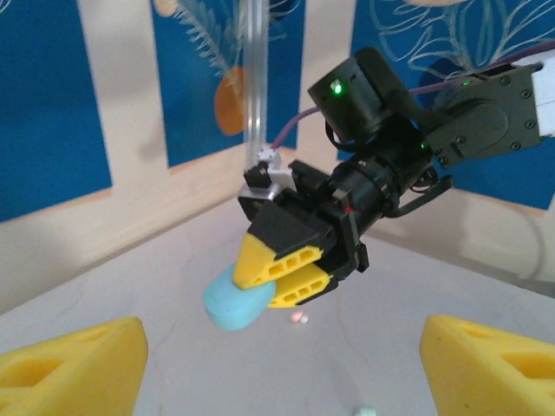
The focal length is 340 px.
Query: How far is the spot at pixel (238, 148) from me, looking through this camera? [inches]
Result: 35.1 inches, roughly.
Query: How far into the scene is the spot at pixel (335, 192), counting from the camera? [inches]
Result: Somewhere near 9.6 inches.
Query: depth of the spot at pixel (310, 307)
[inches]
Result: Roughly 21.2 inches from the viewpoint.
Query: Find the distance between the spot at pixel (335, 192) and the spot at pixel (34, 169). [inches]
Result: Around 19.3 inches.
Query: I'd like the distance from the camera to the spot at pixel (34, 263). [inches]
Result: I'd say 21.4 inches.
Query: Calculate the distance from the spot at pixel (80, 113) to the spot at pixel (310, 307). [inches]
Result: Close to 18.9 inches.
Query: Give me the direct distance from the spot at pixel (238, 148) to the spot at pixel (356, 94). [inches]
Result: Roughly 25.3 inches.
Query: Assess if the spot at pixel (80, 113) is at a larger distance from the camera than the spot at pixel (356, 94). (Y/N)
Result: Y
